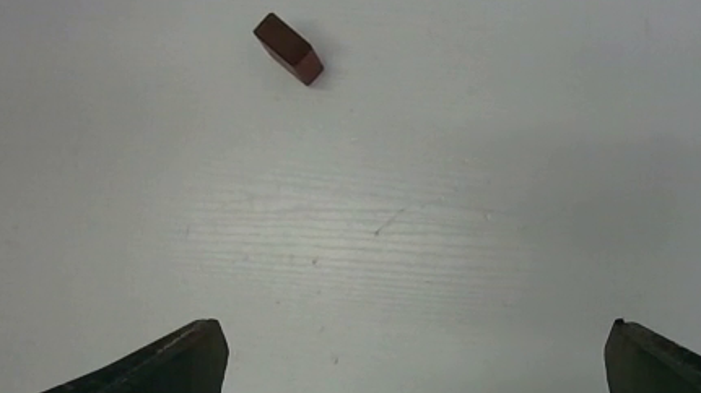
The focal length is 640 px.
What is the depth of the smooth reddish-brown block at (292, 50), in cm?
31.6
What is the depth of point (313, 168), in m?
0.34
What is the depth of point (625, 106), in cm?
32.6
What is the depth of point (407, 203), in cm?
33.0
